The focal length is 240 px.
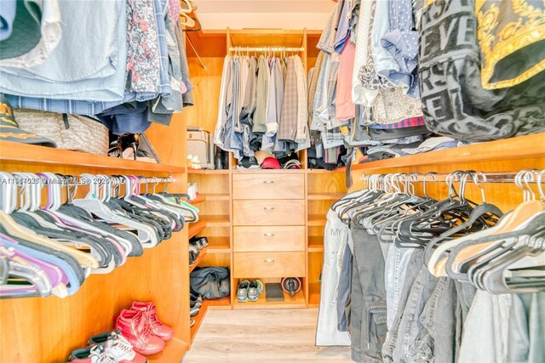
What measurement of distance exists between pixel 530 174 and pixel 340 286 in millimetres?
827

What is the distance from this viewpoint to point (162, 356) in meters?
1.33

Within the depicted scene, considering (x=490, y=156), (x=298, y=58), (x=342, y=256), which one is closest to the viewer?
(x=490, y=156)

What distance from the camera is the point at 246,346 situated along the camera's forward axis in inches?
58.4

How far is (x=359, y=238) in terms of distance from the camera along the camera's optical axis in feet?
3.05

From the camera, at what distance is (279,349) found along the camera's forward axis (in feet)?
4.77

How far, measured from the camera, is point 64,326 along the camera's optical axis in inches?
38.8

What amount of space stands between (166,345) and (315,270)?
1326mm

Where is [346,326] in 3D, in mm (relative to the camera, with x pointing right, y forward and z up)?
(347, 1149, -683)

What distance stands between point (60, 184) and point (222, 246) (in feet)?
4.90

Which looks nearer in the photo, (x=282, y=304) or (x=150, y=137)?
(x=150, y=137)

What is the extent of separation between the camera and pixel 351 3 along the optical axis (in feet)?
3.39

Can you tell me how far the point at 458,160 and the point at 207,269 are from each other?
196cm

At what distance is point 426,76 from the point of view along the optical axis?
52cm

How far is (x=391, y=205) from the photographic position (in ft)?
2.87

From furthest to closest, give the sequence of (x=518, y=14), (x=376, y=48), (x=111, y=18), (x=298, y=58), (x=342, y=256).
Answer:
1. (x=298, y=58)
2. (x=342, y=256)
3. (x=376, y=48)
4. (x=111, y=18)
5. (x=518, y=14)

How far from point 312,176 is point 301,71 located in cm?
92

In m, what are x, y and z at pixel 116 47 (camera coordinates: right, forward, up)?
(-0.42, 0.66, 0.36)

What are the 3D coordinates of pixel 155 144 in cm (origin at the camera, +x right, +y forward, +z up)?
(-70, 145, 22)

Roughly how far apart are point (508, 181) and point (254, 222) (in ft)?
5.20

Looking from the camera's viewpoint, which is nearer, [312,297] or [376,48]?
[376,48]

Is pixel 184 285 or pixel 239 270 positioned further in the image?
pixel 239 270

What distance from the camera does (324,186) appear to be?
2.27 meters
